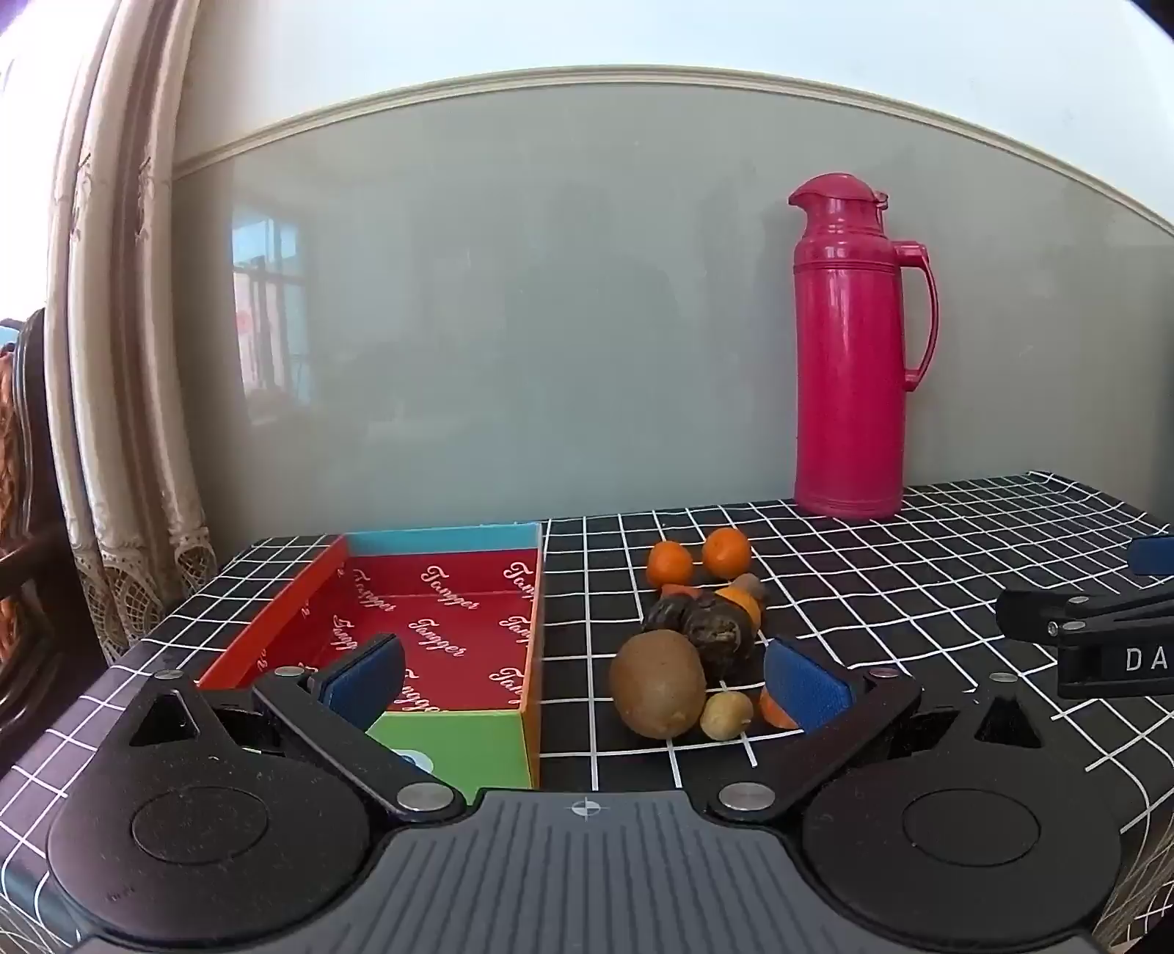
Check whether the kiwi @ (x=658, y=677) measures more than 2 cm from side to side.
Answer:
yes
Estimate the distance between the camera and the kiwi @ (x=658, y=677).
Answer:
Looks like 25.7 cm.
Work out which of the box and the small tan round fruit @ (x=727, y=713) is closer to the camera.
Answer:
It looks like the small tan round fruit is nearer.
